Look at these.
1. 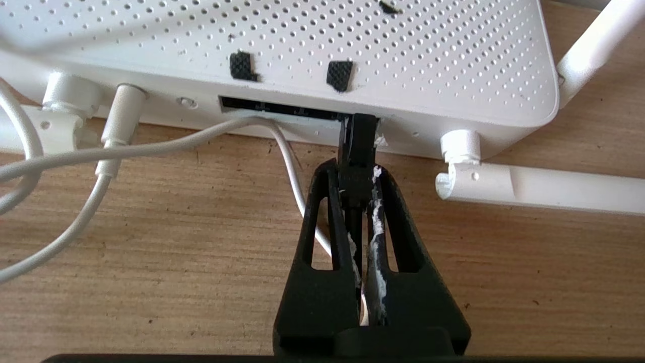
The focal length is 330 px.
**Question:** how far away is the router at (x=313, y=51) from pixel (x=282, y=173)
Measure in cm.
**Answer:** roughly 4.6 centimeters

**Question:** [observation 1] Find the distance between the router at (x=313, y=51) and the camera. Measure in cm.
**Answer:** roughly 10.4 centimeters

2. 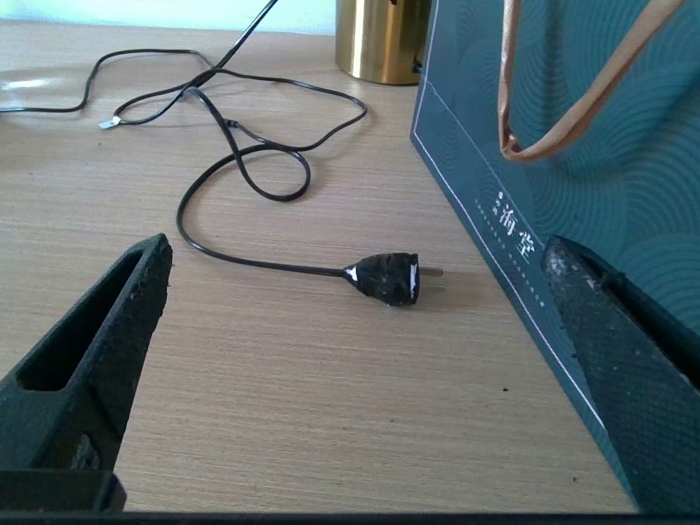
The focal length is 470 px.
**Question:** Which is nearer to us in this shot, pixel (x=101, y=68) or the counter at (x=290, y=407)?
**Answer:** the counter at (x=290, y=407)

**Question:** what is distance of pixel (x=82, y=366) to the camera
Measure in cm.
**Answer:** roughly 7.3 centimeters

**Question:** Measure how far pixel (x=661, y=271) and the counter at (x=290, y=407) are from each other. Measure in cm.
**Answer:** roughly 17.5 centimeters

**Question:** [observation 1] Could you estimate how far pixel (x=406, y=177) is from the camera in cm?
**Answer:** roughly 13.7 centimeters

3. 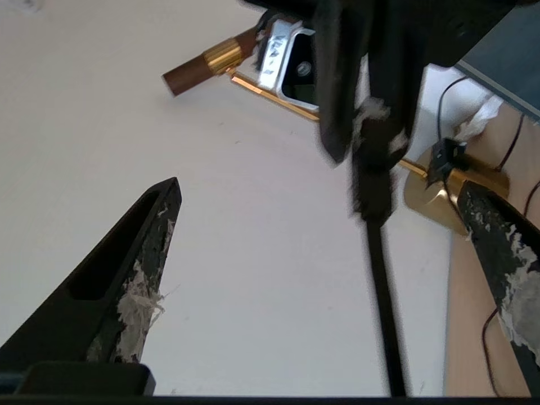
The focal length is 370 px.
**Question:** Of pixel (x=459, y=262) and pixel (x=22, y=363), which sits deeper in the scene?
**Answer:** pixel (x=459, y=262)

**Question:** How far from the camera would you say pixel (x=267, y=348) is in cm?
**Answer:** roughly 42.9 centimeters

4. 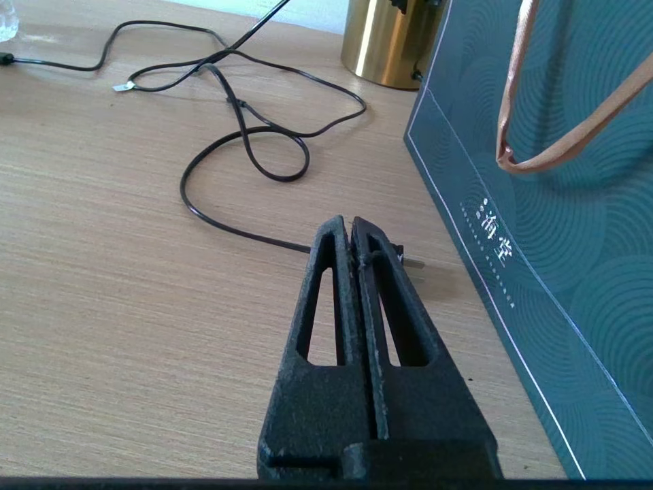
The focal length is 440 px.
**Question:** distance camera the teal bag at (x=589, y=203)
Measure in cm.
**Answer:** roughly 21.1 centimeters

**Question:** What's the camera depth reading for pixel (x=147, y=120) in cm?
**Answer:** roughly 38.6 centimeters

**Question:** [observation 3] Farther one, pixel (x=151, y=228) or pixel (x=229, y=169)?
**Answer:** pixel (x=229, y=169)

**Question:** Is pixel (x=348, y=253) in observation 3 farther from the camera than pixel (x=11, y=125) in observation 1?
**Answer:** yes

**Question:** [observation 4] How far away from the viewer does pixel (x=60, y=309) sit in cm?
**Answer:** roughly 24.6 centimeters

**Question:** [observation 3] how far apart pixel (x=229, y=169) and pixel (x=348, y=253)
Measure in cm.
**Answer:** roughly 20.8 centimeters

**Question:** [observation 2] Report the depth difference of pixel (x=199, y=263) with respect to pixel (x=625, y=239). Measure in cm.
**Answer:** roughly 10.0 centimeters

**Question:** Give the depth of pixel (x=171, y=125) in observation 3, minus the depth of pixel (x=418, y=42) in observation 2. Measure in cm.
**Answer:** 7.0 centimeters

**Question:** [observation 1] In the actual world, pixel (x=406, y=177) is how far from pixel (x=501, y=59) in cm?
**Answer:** roughly 5.5 centimeters

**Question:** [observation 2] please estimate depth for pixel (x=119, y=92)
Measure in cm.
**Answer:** roughly 46.0 centimeters

